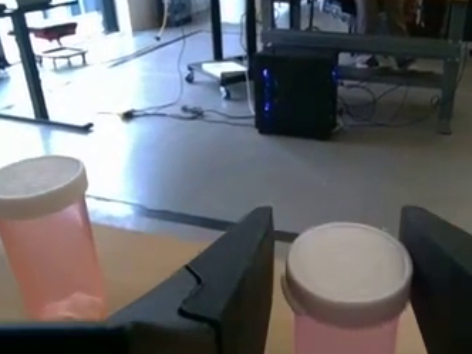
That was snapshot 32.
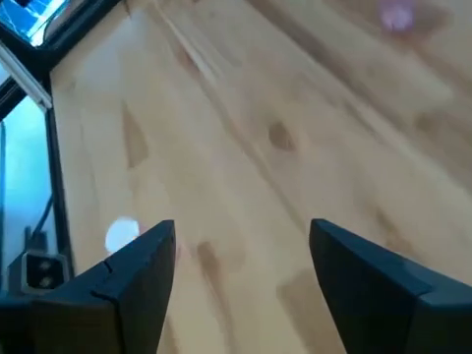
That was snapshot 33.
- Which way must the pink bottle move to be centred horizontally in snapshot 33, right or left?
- left
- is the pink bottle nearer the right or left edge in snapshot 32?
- right
